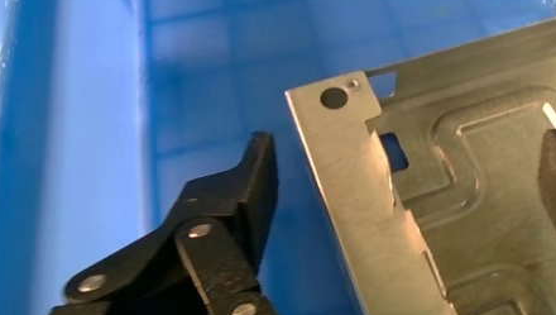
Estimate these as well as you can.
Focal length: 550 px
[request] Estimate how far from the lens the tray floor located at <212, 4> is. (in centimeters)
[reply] 25.1
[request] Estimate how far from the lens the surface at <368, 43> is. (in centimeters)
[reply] 22.5
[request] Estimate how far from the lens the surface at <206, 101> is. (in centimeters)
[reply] 22.5
